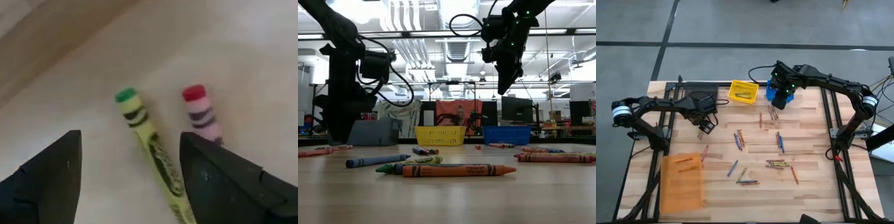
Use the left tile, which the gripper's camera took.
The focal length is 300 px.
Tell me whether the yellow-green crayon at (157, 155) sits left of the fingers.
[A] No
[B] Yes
A
